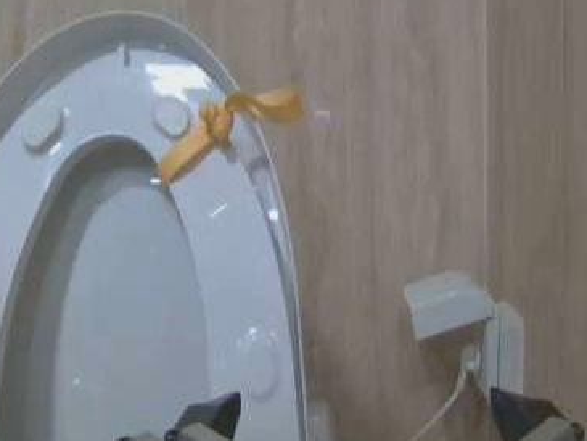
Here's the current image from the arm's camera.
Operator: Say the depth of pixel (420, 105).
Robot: 78.9cm
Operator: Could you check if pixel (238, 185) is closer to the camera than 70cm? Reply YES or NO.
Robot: YES
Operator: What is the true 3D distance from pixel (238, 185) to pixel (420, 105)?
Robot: 38.2cm
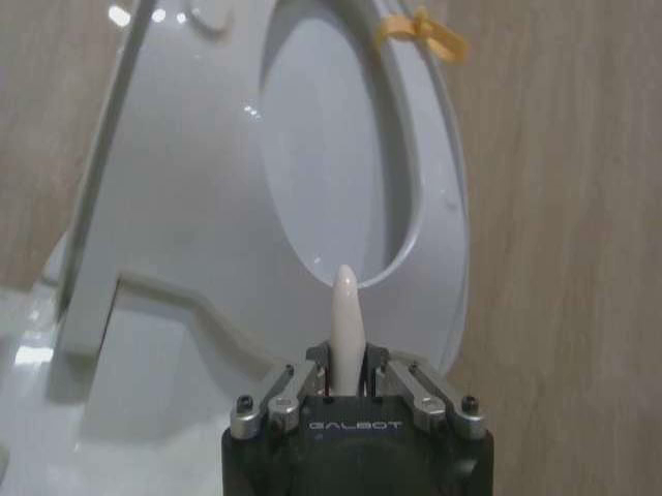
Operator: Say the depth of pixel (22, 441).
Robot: 21.1cm
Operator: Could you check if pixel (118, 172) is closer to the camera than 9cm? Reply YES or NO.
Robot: NO
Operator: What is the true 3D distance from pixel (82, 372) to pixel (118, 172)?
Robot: 11.8cm
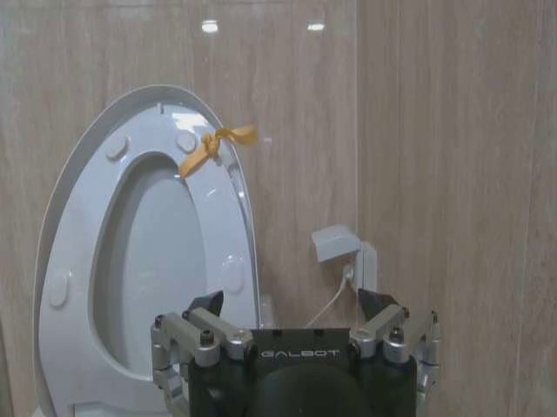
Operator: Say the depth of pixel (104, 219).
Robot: 50.4cm
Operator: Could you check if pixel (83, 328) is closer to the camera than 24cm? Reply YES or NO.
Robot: NO
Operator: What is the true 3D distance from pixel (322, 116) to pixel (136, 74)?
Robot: 52.3cm
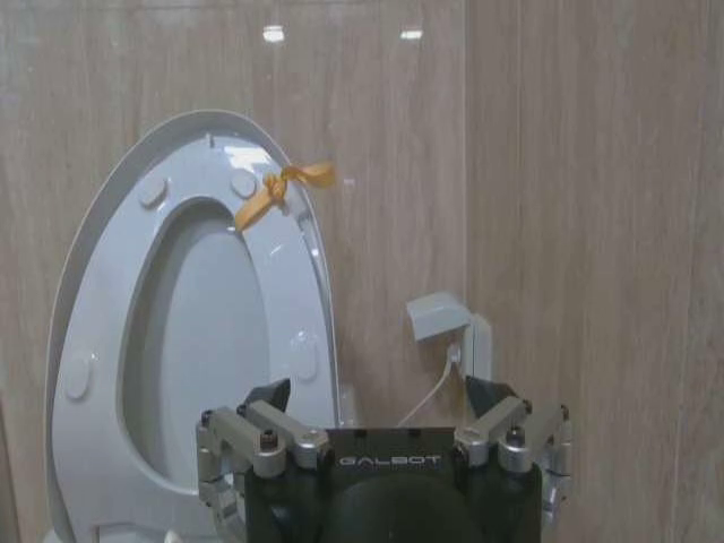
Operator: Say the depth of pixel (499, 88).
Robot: 61.4cm
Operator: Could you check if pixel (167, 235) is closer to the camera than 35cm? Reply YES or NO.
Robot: NO
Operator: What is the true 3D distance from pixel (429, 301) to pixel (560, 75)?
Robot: 38.9cm
